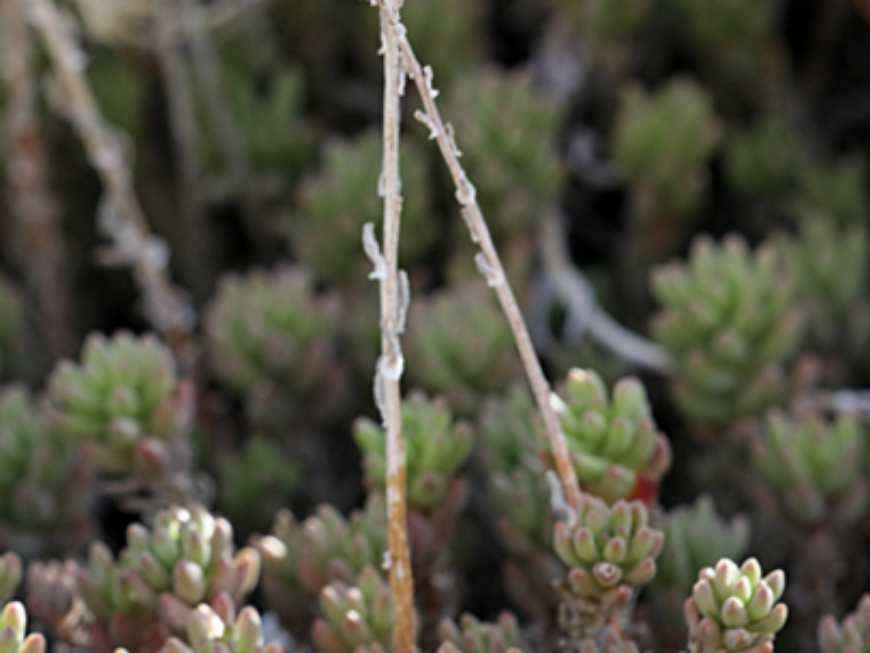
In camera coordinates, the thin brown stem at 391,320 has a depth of 21.2 centimetres.
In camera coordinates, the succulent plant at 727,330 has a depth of 28.1 centimetres.
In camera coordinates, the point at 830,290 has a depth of 31.7 centimetres.
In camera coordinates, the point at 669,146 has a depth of 33.6 centimetres.
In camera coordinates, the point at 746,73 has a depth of 37.0 centimetres.
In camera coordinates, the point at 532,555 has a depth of 25.2 centimetres.
